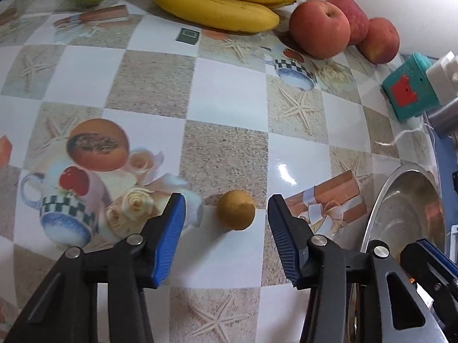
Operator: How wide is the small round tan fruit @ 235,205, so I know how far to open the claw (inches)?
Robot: The estimated width of the small round tan fruit @ 235,205 is 1.0 in.
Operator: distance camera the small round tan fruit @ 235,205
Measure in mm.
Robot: The small round tan fruit @ 235,205 is at a depth of 133 mm.
